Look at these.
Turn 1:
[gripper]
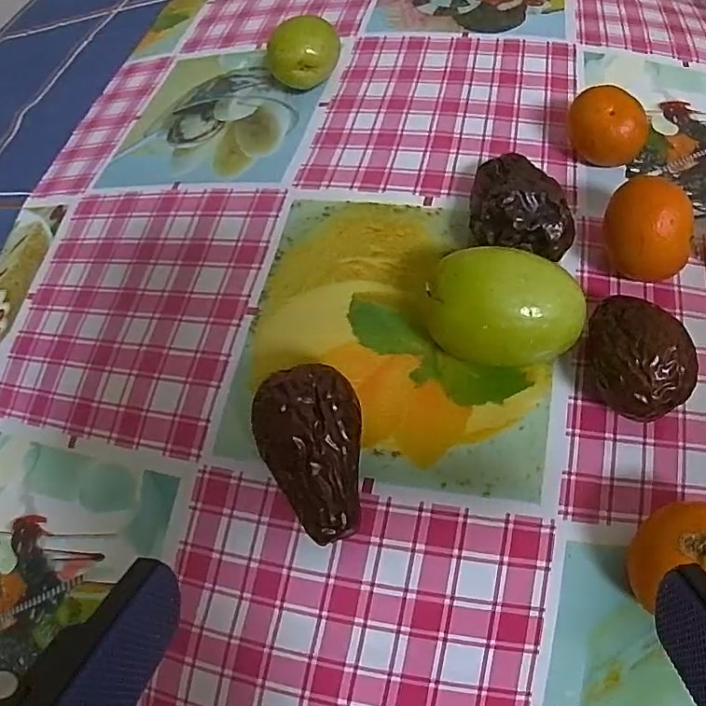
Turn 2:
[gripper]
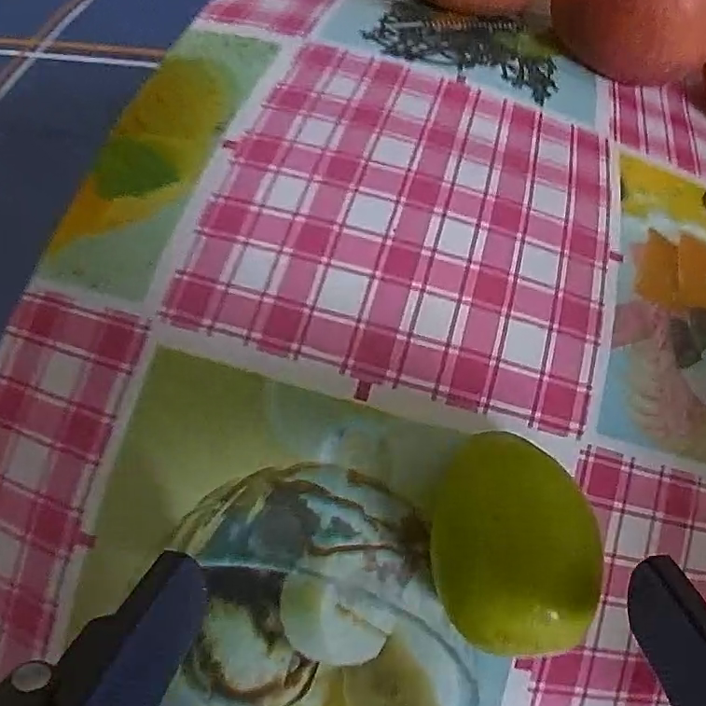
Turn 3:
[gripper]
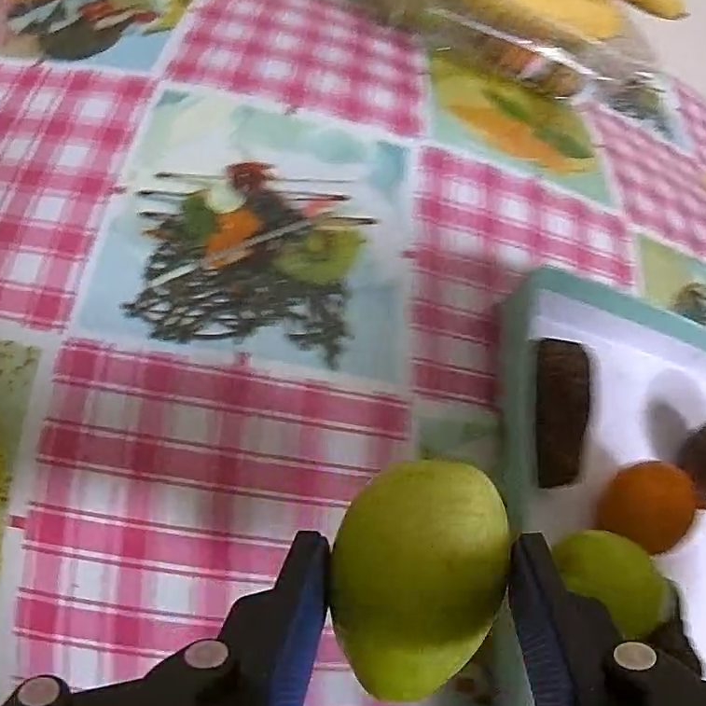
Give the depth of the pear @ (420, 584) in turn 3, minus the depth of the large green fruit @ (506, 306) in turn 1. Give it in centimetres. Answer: -6.7 cm.
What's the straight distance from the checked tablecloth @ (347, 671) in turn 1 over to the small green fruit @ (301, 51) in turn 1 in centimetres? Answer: 27.1 cm.
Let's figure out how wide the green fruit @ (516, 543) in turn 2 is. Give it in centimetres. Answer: 3.8 cm.
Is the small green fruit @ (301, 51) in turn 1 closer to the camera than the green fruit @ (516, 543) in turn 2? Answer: No.
